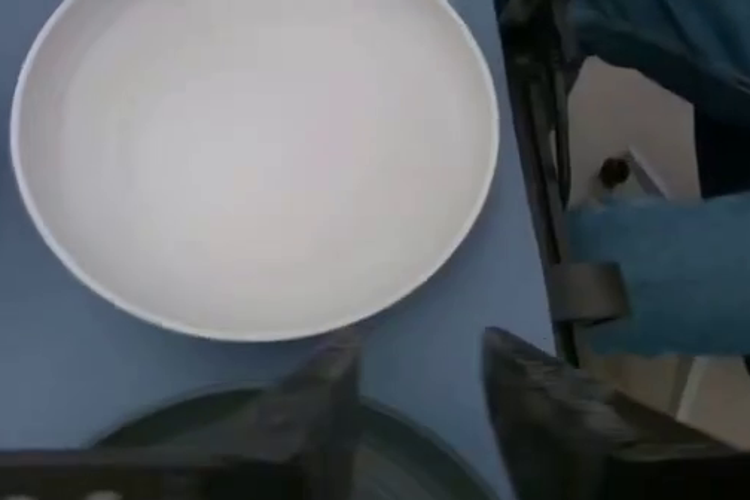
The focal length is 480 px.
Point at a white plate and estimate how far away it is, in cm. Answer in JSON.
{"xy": [258, 156], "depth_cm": 21.3}
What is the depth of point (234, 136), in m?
0.215
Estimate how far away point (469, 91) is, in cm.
21.6
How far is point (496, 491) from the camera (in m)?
0.190
